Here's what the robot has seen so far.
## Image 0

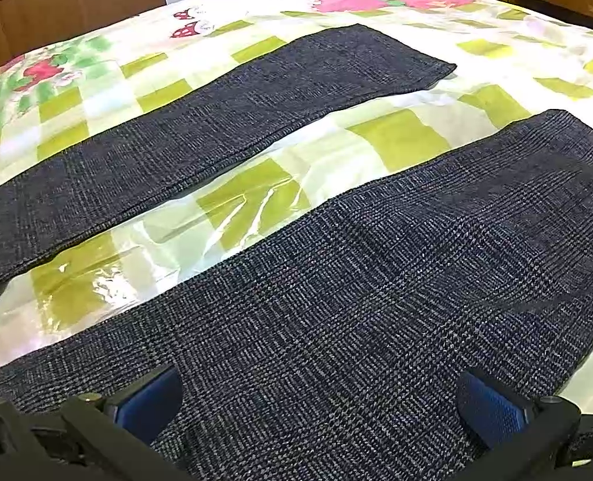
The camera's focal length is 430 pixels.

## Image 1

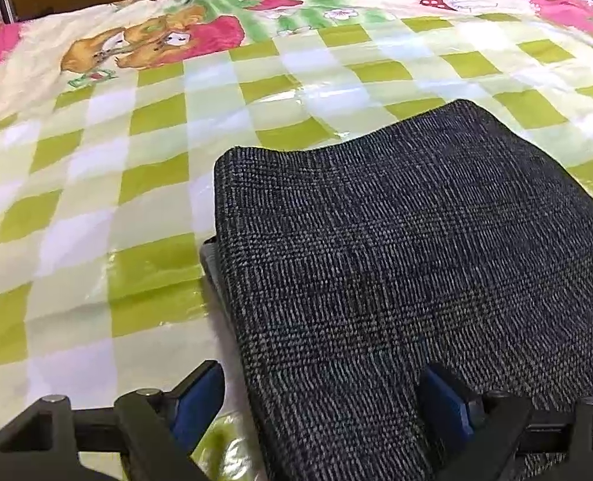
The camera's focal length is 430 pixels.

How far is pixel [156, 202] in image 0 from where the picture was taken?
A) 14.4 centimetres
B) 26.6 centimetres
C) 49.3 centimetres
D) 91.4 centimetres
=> B)
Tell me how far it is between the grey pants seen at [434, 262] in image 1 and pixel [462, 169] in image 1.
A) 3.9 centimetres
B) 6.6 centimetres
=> B)
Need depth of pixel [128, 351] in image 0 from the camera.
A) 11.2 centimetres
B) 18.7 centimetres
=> B)
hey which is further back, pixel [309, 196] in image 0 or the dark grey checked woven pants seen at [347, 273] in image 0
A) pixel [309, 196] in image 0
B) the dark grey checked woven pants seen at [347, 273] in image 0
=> A)
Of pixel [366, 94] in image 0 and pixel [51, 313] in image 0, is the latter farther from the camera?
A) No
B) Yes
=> A)
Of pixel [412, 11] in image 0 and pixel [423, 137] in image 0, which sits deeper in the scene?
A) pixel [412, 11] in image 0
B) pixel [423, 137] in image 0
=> A)
